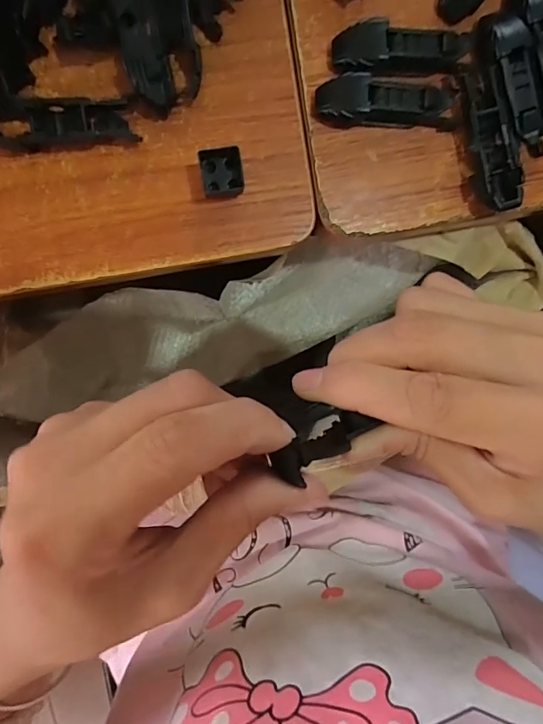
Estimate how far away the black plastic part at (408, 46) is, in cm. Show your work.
Opposite edges: (331, 44), (471, 47)
Actual size ≈ 6.8 cm
Apparent size = √((471 - 331)² + (47 - 44)²) = 140 px
Focal length ≈ 460 px
Distance = focal length × actual size / apparent size = 460 × 6.8 / 140 = 22.3 cm
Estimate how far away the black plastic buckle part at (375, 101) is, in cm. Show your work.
Opposite edges: (314, 98), (454, 102)
Actual size ≈ 7.0 cm
Apparent size = √((454 - 314)² + (102 - 98)²) = 140 px
Distance = focal length × actual size / apparent size = 460 × 7.0 / 140 = 23.0 cm
